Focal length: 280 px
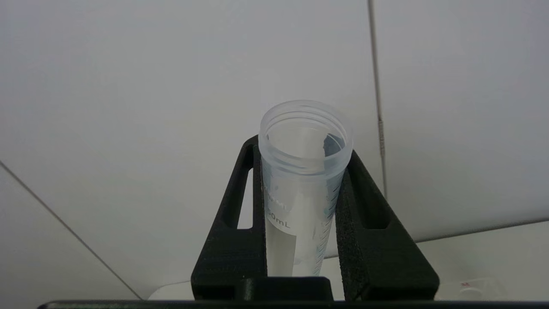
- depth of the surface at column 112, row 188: 33 cm
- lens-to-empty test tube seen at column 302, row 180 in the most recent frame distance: 10 cm
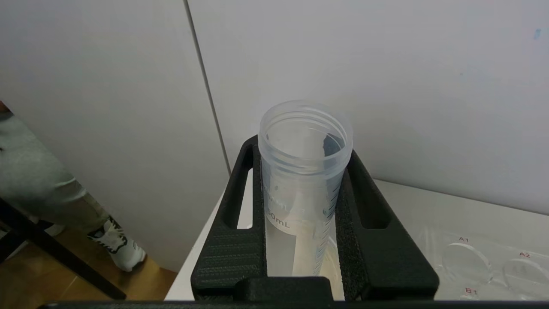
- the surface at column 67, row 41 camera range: 34 cm
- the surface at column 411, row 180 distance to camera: 32 cm
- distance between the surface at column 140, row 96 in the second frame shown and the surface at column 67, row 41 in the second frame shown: 10 cm
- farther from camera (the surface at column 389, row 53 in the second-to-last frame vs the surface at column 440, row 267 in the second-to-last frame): The surface at column 440, row 267 in the second-to-last frame
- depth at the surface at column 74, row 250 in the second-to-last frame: 40 cm
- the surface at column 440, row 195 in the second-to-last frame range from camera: 34 cm
